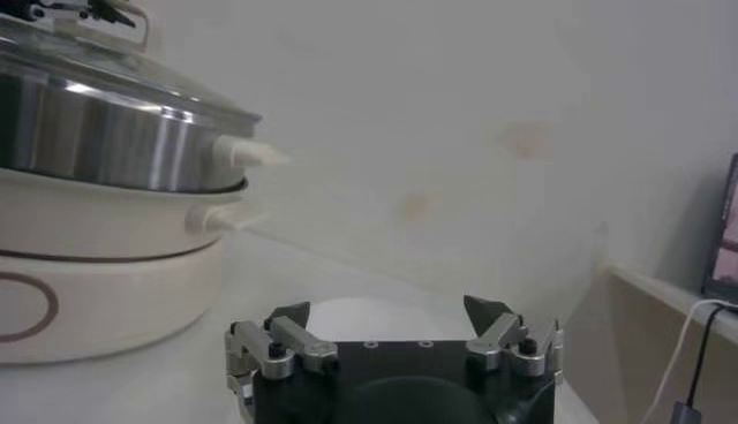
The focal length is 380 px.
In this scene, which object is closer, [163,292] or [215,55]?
[163,292]

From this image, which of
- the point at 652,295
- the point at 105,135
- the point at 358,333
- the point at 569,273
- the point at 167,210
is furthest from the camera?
the point at 569,273

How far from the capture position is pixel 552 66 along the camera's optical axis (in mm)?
655

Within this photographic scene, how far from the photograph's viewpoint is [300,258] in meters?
0.659

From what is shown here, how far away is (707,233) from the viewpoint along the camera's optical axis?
2.317ft

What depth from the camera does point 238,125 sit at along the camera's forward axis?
335 millimetres

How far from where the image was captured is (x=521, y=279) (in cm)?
72.4

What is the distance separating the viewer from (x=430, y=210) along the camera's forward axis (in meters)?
0.702

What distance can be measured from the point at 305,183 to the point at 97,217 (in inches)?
17.66

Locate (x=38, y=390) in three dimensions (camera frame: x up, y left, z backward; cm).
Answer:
(-12.2, 23.8, -26.9)

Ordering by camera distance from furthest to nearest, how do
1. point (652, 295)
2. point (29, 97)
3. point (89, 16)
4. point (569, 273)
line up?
point (569, 273) > point (652, 295) > point (89, 16) > point (29, 97)

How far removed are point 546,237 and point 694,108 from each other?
0.340m

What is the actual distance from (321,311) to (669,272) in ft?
2.245

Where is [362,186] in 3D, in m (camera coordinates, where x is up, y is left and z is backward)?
(0.060, 0.017, -0.695)

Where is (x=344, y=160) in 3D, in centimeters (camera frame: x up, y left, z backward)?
(10.5, 5.0, -68.8)

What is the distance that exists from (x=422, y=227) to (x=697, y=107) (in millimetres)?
528

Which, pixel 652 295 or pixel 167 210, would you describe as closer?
pixel 167 210

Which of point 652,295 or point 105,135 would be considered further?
point 652,295

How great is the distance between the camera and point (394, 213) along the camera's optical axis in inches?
27.72

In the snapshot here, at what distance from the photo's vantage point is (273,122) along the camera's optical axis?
680mm

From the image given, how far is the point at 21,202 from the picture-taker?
23.3cm

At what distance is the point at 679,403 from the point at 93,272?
0.649 meters

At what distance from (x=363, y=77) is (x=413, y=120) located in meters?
0.114
